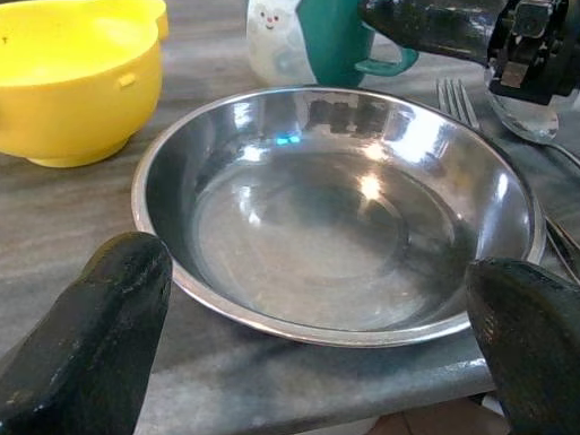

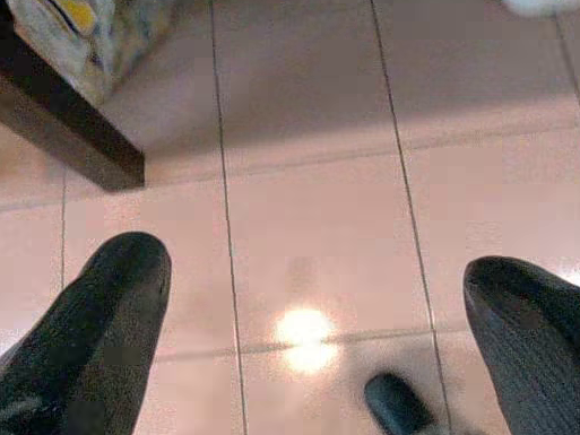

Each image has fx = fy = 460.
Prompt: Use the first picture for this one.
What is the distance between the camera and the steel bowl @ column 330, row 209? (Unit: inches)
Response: 8.7 in

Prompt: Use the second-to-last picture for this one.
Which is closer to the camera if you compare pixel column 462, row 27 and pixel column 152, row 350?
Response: Pixel column 152, row 350

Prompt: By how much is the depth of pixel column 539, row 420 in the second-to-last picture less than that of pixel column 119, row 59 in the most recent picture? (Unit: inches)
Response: 28.2 in

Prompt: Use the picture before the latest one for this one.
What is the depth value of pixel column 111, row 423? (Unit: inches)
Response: 2.7 in

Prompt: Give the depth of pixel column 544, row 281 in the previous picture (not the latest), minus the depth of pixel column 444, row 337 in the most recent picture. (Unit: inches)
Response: -22.5 in

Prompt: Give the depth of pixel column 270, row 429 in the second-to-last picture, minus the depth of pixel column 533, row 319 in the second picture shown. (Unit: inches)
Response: 2.8 in

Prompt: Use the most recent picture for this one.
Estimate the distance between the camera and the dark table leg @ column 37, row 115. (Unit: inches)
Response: 20.8 in

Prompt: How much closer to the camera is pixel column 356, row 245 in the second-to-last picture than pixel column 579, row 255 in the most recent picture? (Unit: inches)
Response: 17.8 in

